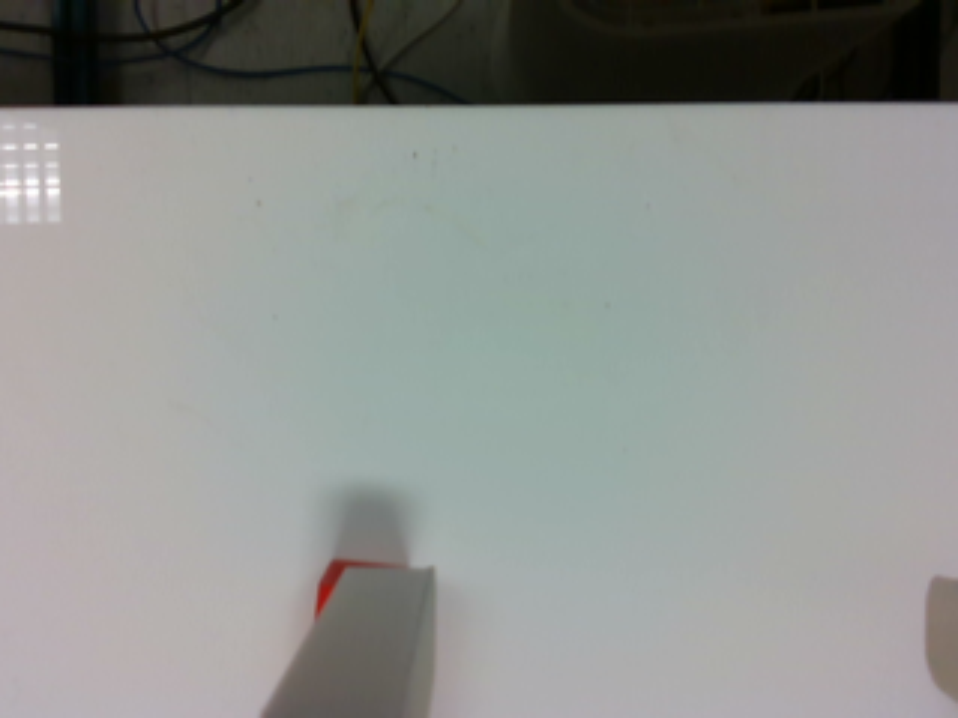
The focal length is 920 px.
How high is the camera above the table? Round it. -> 0.33 m
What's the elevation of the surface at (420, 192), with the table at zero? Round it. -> 0.00 m
